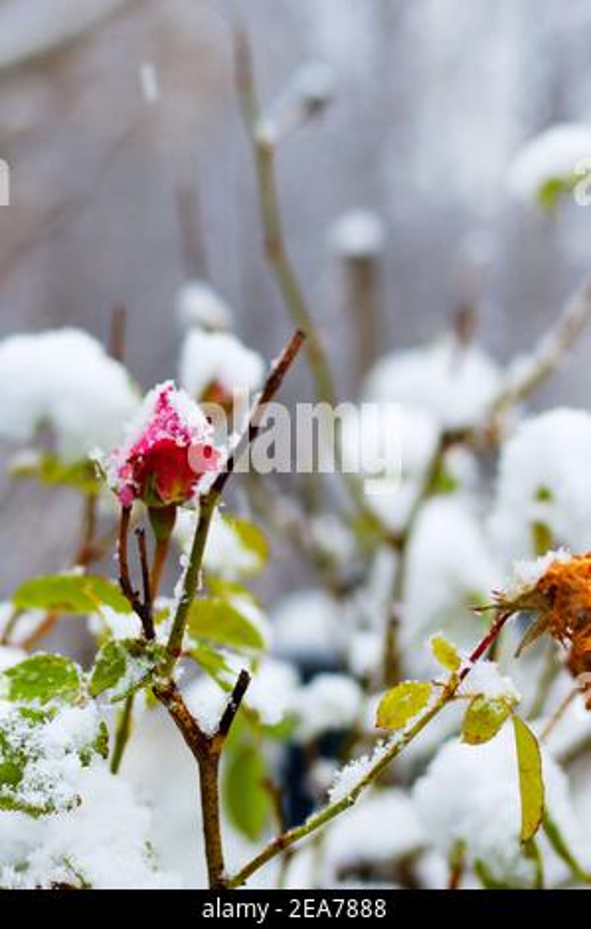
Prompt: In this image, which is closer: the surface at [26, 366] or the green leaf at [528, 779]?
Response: The green leaf at [528, 779] is the nearer one.

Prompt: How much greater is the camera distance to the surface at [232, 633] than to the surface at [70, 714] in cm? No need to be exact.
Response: Just about 8 centimetres.

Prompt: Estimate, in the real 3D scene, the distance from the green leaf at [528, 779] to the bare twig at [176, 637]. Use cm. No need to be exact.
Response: Close to 9 centimetres.

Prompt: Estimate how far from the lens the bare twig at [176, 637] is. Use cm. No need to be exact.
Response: Roughly 39 centimetres.

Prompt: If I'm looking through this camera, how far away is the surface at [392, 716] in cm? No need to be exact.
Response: Close to 40 centimetres.

